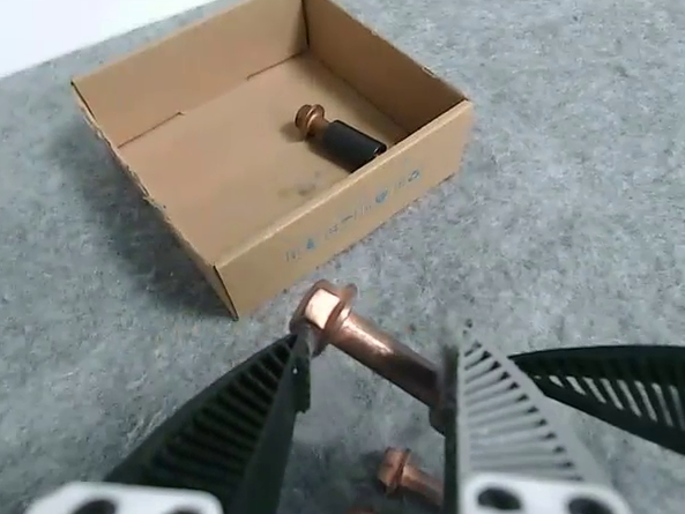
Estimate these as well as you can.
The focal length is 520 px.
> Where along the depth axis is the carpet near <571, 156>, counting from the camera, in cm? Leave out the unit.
29.6
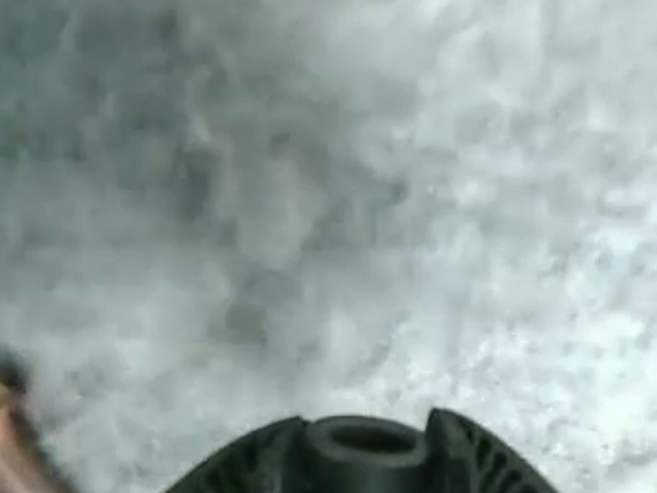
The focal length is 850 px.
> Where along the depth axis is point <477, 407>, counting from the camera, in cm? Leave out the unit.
16.1
